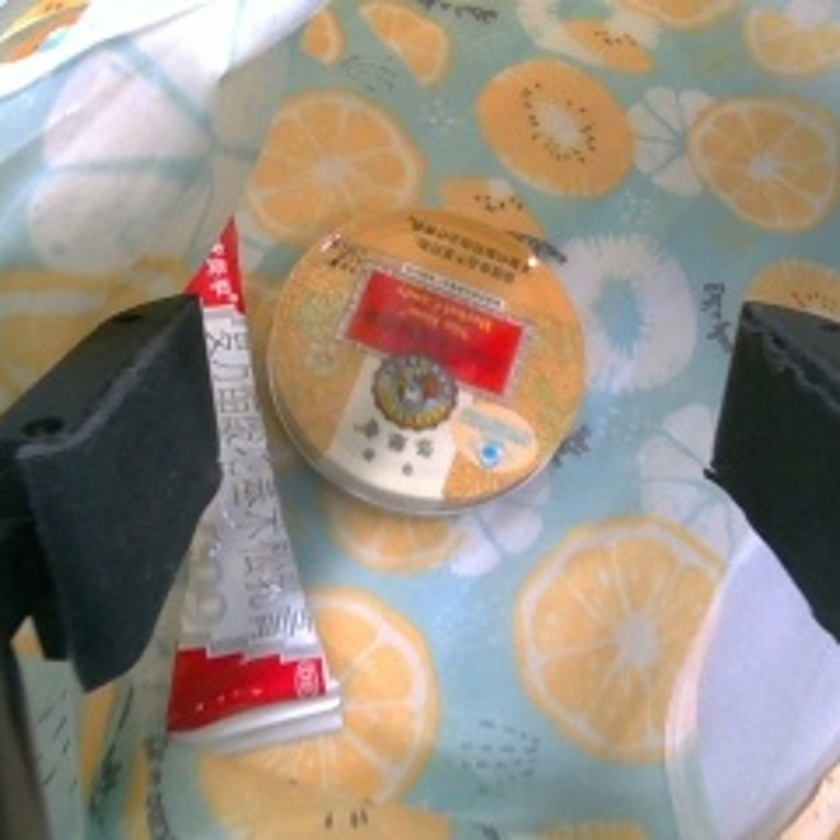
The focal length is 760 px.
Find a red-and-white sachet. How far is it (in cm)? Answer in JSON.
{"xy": [239, 579], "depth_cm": 14.9}
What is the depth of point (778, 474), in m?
0.097
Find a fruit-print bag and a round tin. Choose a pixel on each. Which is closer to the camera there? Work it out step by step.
Fruit-print bag: pixel (810, 194), depth ~ 22.8 cm
Round tin: pixel (425, 358), depth ~ 16.6 cm
Depths: 16.6 < 22.8
Answer: round tin
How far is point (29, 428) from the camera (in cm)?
7.6
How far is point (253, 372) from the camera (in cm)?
16.3
